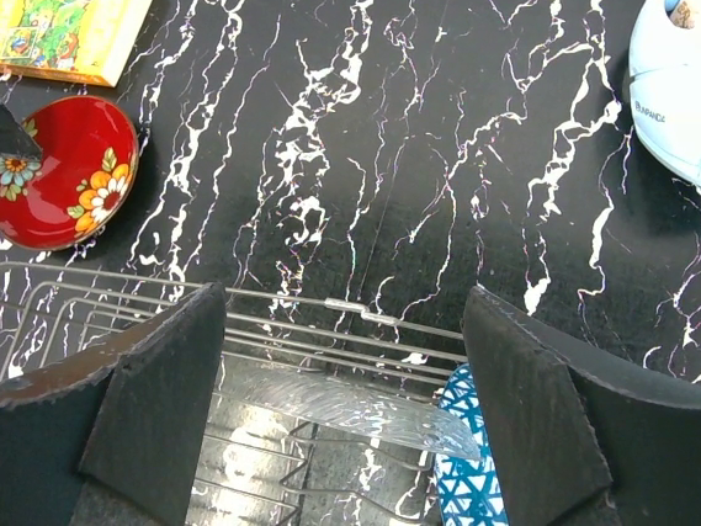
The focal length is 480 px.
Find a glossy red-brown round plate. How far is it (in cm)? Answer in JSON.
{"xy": [51, 202], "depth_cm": 45.5}
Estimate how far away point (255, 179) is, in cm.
42.7
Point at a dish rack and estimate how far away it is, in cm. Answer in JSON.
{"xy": [272, 467], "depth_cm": 35.4}
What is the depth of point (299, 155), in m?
0.425
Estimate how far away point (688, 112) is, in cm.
29.7
